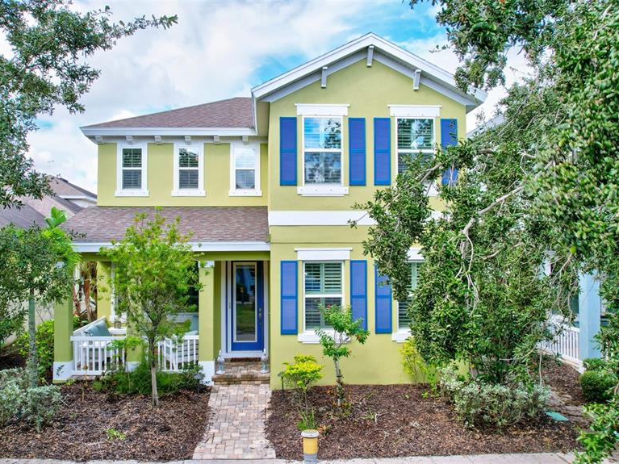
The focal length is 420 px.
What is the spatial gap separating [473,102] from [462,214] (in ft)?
20.5

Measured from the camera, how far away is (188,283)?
9847mm

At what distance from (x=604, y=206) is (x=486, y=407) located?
4865 millimetres

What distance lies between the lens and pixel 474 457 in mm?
6467

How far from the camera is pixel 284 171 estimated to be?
30.7 ft

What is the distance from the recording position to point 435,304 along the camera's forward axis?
163 inches

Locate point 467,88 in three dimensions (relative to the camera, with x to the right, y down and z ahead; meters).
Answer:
(2.28, -2.08, 6.29)

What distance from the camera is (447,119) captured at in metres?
9.85

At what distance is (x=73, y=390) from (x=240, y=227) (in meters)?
5.18

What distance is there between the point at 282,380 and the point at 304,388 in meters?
1.35

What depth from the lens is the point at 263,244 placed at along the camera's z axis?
9.61m

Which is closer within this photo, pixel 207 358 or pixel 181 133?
pixel 207 358

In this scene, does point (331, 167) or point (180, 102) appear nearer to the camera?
point (331, 167)

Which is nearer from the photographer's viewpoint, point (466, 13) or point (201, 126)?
point (466, 13)

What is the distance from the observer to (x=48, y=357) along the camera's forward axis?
10216mm

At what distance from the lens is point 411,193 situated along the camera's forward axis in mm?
5561

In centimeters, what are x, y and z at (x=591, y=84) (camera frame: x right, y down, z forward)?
(225, -118, 354)

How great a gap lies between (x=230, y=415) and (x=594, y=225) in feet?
22.3

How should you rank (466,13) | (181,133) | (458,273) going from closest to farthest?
(458,273)
(466,13)
(181,133)

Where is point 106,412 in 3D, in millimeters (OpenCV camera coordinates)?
(-3821, 3405, 7695)

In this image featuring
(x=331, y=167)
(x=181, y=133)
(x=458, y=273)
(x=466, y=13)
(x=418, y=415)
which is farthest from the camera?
(x=181, y=133)

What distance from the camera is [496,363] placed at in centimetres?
593

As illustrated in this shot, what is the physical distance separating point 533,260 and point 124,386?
8.02m
